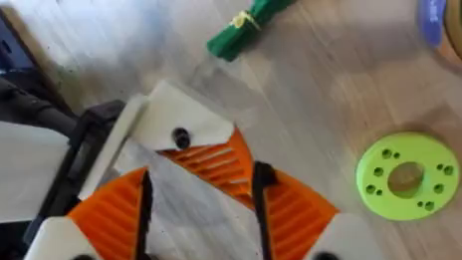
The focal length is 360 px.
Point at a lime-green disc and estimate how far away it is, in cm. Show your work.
Position in the image: (404, 148)
Endpoints: (408, 132), (408, 219)
Apparent size = 219 - 132 = 87 px
Physical size ≈ 8.7 cm
Depth = focal length * physical size / apparent size = 360 * 8.7 / 87 = 36.0 cm
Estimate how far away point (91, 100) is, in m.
0.411
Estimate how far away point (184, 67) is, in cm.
38.0
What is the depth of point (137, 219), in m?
0.148
